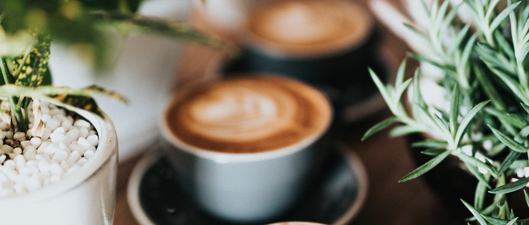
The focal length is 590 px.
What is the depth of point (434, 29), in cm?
30.1
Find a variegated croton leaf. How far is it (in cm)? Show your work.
Pixel: (87, 99)
Opposite edges: (54, 99), (125, 97)
Size in the image = sqrt((125 - 54)**2 + (99 - 97)**2) = 71 px
Real size ~ 3.4 cm
Distance = focal length * real size / size in the image = 590 * 3.4 / 71 = 28.3 cm
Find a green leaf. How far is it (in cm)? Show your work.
Pixel: (425, 167)
Opposite edges: (399, 181), (451, 151)
Size in the image = sqrt((451 - 399)**2 + (181 - 151)**2) = 60 px
Real size ~ 2.8 cm
Distance = focal length * real size / size in the image = 590 * 2.8 / 60 = 27.5 cm
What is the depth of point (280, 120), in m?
0.390
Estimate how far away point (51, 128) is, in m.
0.274
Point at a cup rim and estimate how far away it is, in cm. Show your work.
Pixel: (244, 155)
Opposite edges: (162, 136), (328, 128)
Size in the image = sqrt((328 - 162)**2 + (136 - 128)**2) = 166 px
Real size ~ 10.0 cm
Distance = focal length * real size / size in the image = 590 * 10.0 / 166 = 35.5 cm
